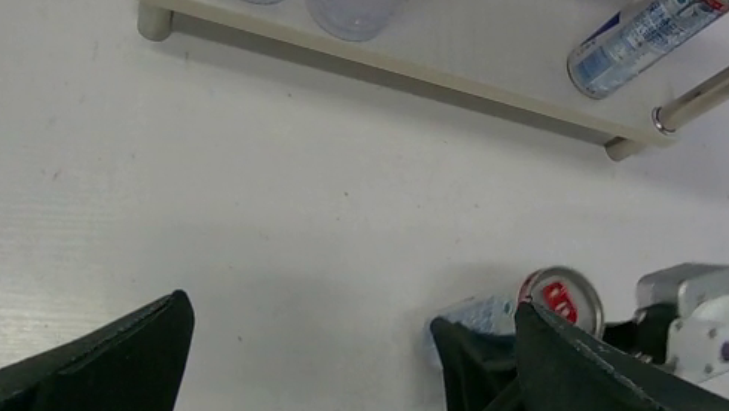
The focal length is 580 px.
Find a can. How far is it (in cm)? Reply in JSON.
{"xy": [689, 0], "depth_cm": 41.8}
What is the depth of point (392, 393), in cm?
43.6
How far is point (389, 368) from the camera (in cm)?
44.1
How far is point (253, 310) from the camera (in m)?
0.415
